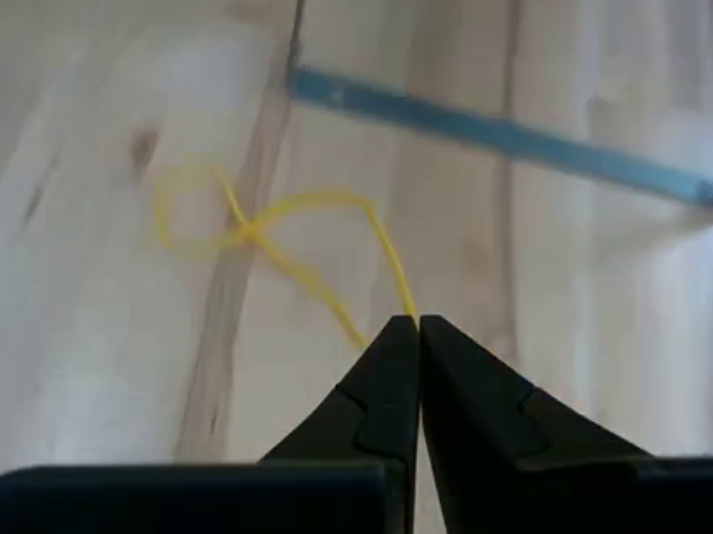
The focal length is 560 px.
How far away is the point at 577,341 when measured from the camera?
0.22 metres

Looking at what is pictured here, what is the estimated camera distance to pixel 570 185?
0.788 ft

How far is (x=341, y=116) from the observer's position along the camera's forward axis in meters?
0.23

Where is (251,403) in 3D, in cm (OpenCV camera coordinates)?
(-3.4, 4.5, 18.6)

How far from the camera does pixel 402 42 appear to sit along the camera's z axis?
246 millimetres

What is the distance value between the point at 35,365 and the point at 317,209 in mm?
106

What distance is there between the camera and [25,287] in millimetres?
184

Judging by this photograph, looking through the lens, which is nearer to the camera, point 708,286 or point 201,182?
point 201,182

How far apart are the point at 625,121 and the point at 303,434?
251mm

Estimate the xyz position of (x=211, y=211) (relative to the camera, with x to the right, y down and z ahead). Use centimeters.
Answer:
(-5.2, -2.0, 20.5)

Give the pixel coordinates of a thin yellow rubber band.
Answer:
[253,228]

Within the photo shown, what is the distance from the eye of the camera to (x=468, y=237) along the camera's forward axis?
222 millimetres

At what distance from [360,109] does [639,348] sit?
0.485ft

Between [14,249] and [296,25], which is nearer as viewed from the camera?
[14,249]

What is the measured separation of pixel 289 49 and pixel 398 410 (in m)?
0.20

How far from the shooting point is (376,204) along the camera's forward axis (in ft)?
0.72

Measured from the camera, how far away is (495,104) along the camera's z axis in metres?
0.25

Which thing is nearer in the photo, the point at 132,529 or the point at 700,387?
the point at 132,529
